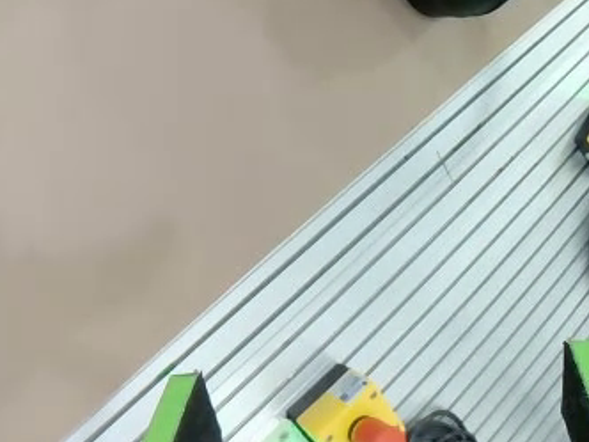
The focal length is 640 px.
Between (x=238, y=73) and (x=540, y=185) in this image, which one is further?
(x=540, y=185)

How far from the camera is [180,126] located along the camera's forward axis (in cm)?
37.4

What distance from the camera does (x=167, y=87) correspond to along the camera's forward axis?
36.8 cm

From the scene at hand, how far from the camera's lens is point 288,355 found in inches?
23.25

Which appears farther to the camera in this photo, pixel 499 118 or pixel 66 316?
pixel 499 118

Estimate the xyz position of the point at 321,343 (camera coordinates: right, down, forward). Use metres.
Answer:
(0.025, 0.117, 0.607)

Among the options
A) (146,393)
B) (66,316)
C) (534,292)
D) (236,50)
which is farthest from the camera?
(534,292)

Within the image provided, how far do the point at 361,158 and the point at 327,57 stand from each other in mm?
73

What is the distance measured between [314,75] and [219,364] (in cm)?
27.6

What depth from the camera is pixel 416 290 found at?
656 millimetres

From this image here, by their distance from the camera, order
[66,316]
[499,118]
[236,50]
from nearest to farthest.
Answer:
[66,316]
[236,50]
[499,118]

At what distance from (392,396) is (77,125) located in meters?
0.452

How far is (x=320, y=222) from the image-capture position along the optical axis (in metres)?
0.592

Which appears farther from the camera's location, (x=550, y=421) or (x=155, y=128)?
(x=550, y=421)

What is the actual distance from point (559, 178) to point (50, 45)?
2.046 ft

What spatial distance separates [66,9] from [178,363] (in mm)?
316

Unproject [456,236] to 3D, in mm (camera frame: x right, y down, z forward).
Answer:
(173, 18, 675)

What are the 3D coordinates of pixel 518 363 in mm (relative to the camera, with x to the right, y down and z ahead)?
(273, 178, 751)

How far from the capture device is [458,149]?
2.165 feet

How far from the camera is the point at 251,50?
1.277 feet

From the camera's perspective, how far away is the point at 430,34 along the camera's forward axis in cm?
45.5

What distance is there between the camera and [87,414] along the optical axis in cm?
36.6

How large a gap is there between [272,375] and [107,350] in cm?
24.3
